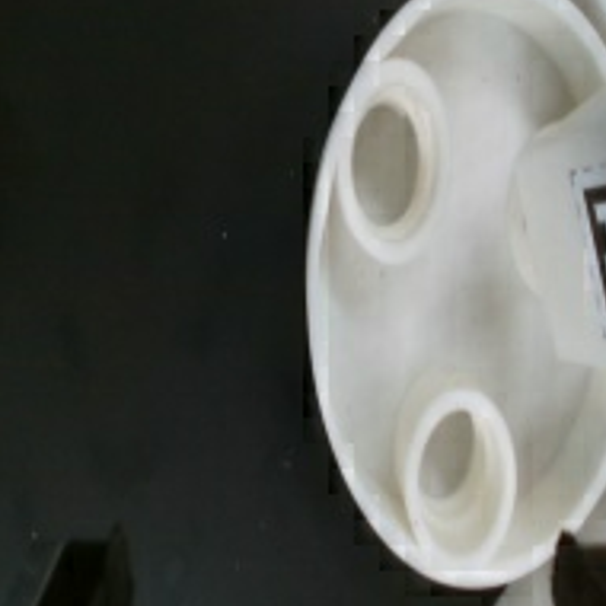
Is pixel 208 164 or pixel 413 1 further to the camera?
pixel 208 164

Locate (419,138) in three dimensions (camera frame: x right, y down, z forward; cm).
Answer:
(3.6, -2.9, 15.6)

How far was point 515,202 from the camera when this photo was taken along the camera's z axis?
16.4 centimetres

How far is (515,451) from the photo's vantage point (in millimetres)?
168

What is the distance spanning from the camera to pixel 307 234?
17.4 centimetres

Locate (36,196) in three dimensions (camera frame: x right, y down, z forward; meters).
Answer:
(-0.091, -0.021, 0.174)

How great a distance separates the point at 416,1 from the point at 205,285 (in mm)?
86

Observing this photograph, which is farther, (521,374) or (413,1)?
(521,374)

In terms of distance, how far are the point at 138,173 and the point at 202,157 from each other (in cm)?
2.2

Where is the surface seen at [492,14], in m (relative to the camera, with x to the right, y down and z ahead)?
(0.058, -0.049, 0.153)

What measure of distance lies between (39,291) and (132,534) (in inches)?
2.26

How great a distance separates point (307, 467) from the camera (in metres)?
0.179

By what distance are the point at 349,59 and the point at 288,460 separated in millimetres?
81

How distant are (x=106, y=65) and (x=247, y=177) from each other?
0.051m

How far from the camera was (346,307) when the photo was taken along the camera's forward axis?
0.164 metres

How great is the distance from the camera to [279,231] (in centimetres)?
17.4

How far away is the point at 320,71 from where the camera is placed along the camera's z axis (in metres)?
0.171

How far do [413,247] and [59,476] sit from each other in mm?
131

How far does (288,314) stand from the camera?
0.176m

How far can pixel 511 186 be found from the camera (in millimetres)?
164
